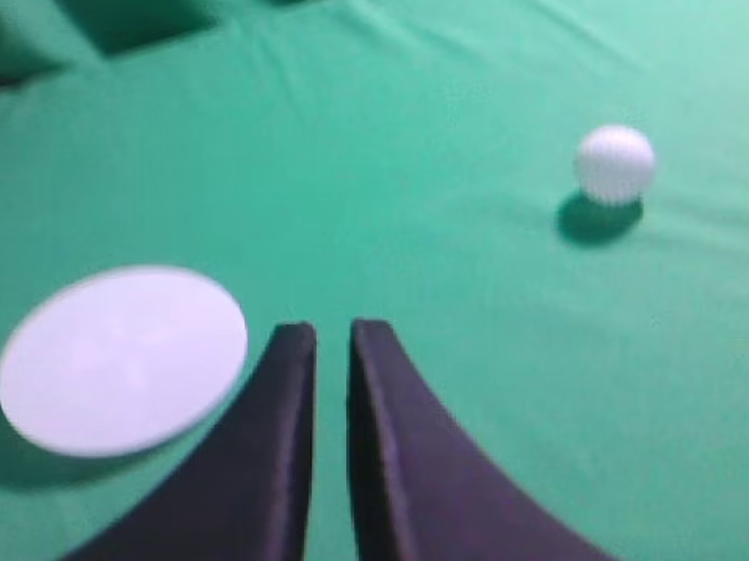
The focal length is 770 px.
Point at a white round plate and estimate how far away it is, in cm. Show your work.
Pixel: (130, 353)
Opposite edges: (8, 417), (235, 304)
Span in pixels = √((235 - 8)² + (417 - 304)²) = 254 px
Actual span ≈ 11.6 cm
Distance from the camera = focal length · actual span / span in pixels = 770 · 11.6 / 254 = 35.2 cm
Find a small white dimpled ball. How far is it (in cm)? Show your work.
Pixel: (615, 157)
Opposite edges: (615, 126), (615, 206)
Span in pixels = 206 - 126 = 80 px
Actual span ≈ 4.1 cm
Distance from the camera = focal length · actual span / span in pixels = 770 · 4.1 / 80 = 39.5 cm
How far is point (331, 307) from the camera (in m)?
0.385
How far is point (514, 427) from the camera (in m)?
0.309
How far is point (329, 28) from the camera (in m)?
0.678
